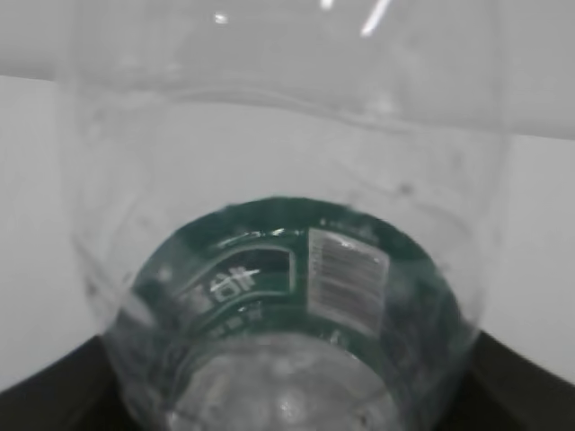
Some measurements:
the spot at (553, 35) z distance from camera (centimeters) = 31.7
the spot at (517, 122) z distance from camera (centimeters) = 35.7
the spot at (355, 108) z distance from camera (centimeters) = 36.0
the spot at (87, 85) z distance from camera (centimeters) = 34.7
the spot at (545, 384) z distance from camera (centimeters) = 6.9
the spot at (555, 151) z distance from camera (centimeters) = 31.3
